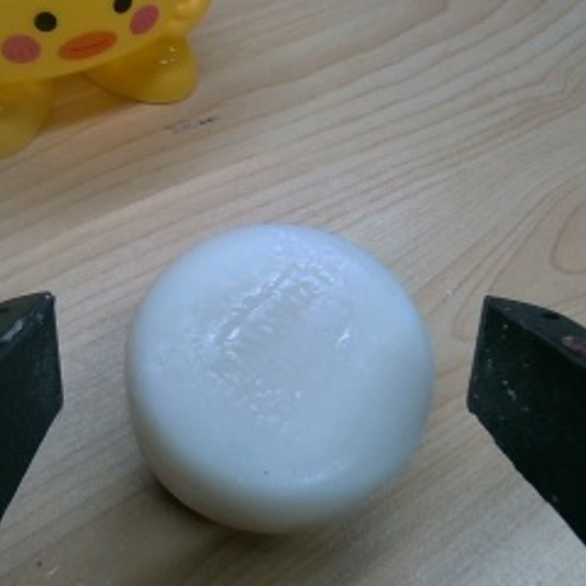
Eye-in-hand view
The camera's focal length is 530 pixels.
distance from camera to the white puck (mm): 104
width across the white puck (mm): 62
